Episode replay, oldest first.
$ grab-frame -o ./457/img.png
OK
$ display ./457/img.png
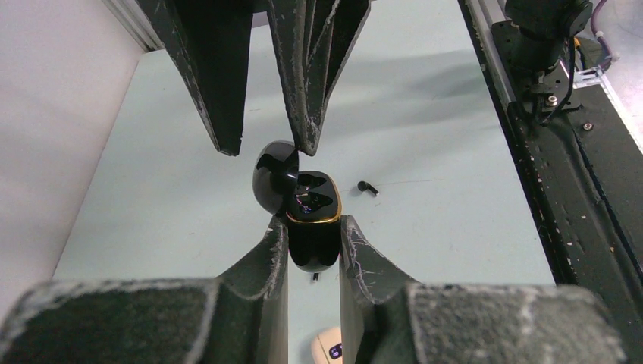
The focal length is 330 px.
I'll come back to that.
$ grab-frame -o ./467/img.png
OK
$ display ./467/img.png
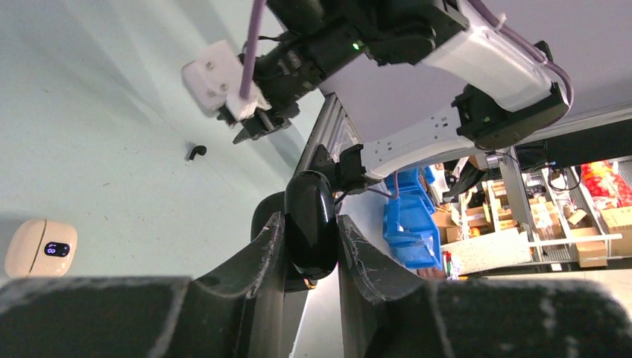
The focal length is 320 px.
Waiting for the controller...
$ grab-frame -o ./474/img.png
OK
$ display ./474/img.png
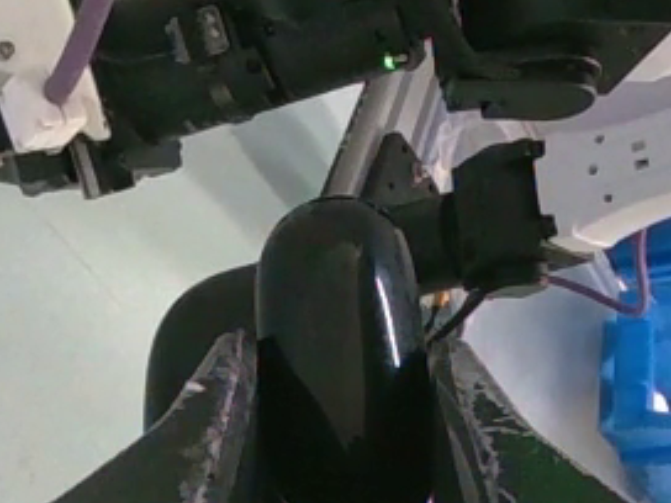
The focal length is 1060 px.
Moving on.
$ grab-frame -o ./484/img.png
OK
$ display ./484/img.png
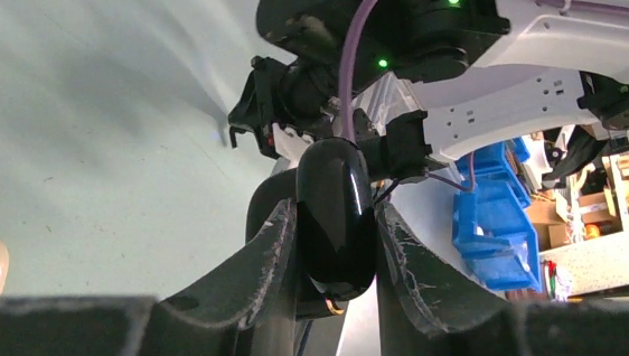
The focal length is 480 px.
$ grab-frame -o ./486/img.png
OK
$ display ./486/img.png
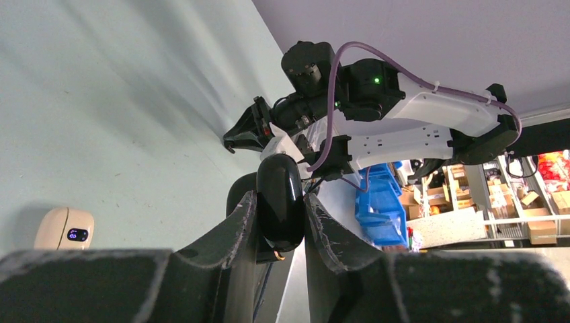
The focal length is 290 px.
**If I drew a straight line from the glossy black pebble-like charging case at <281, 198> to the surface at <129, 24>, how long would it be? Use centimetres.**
41.3cm

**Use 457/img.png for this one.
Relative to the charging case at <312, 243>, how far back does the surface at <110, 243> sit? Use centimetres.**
41.2cm

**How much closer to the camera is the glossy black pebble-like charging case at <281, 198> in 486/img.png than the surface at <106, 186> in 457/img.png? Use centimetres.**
44.8cm

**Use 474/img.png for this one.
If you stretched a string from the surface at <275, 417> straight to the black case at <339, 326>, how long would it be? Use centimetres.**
1.5cm

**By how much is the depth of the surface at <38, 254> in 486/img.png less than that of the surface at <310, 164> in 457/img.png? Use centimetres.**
47.1cm

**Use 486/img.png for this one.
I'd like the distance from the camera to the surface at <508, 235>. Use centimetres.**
342.7cm

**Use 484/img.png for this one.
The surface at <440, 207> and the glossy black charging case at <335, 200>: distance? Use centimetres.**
85.3cm

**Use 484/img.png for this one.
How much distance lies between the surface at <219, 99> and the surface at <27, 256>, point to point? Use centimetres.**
25.1cm

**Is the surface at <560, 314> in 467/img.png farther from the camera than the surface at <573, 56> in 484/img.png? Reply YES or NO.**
NO

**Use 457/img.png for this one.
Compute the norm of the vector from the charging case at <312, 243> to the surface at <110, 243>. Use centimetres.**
54.0cm

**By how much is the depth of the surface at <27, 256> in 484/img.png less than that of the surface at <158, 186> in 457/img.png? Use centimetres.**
19.9cm

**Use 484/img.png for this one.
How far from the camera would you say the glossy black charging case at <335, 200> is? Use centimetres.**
14.2cm

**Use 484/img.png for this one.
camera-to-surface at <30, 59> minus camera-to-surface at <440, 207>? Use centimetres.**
-57.1cm

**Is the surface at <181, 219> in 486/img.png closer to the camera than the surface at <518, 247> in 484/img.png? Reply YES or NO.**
YES

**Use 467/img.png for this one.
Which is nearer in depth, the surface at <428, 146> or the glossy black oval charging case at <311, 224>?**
the glossy black oval charging case at <311, 224>

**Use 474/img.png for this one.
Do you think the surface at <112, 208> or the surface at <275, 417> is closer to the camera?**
the surface at <275, 417>

